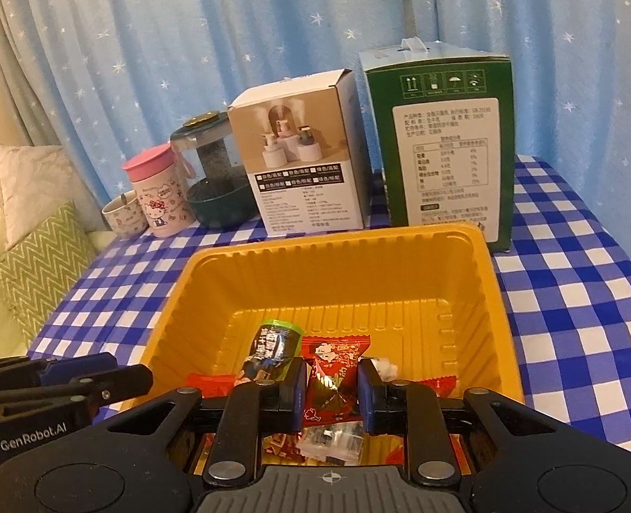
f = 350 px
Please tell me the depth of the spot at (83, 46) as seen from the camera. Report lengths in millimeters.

799 millimeters or so.

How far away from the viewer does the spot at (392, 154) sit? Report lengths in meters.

I'd estimate 0.301 meters.

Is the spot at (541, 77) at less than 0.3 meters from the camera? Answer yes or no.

No

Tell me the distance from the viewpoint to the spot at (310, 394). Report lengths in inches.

Looks like 5.1 inches.

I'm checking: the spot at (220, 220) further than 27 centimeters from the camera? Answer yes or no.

Yes

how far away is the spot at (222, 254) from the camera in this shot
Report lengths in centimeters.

Estimated at 33.7 centimeters.

